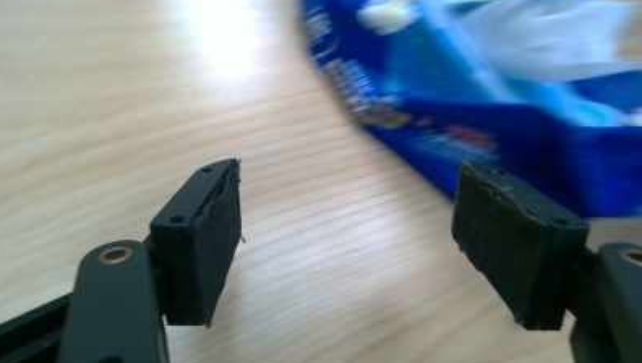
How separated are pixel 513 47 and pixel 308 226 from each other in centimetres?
11.4

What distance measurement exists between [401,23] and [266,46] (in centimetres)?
7.6

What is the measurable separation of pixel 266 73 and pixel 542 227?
0.149 metres

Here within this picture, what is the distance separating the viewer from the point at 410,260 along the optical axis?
0.135 meters

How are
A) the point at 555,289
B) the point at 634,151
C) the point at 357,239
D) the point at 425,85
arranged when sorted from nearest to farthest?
1. the point at 555,289
2. the point at 634,151
3. the point at 357,239
4. the point at 425,85

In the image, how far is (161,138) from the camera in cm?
14.5

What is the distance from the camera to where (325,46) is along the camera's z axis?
0.186m

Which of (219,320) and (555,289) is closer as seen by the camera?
(555,289)

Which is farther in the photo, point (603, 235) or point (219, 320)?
point (603, 235)

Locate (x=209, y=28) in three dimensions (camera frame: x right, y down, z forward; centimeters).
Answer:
(-6.3, -8.6, 19.5)

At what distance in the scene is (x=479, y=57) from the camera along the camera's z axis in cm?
15.2

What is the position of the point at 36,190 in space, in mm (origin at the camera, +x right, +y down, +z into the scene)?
(-101, 3, 122)

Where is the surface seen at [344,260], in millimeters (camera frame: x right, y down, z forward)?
(8, 29, 130)

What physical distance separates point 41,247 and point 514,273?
0.136 meters

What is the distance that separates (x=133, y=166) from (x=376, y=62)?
4.66 inches

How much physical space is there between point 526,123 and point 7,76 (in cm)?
20.7

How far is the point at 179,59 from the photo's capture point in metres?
0.176

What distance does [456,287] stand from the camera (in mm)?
132

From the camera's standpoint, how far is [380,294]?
12.5 cm

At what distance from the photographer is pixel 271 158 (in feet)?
0.494

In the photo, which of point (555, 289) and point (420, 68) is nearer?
point (555, 289)

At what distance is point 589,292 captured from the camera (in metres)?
0.064

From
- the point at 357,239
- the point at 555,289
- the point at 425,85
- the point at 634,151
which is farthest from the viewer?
the point at 425,85
